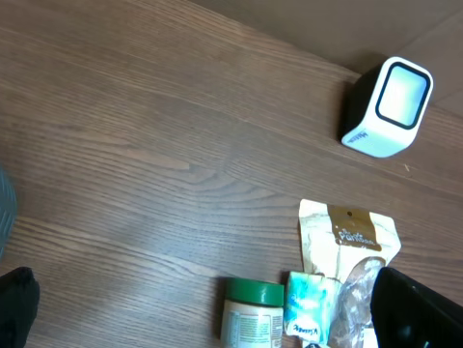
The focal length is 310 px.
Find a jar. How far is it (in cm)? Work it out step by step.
Pixel: (252, 325)
Endpoints: (224, 312), (282, 316)
Size in the image = sqrt((282 - 224)^2 + (316 - 312)^2) = 58 px
Actual size: about 6.4 cm
Distance from the camera = focal length * actual size / size in the image = 310 * 6.4 / 58 = 34.2 cm
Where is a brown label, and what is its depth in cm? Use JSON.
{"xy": [350, 220], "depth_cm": 45.3}
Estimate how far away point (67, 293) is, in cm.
35.1
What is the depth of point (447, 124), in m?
0.57
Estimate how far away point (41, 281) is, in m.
0.35
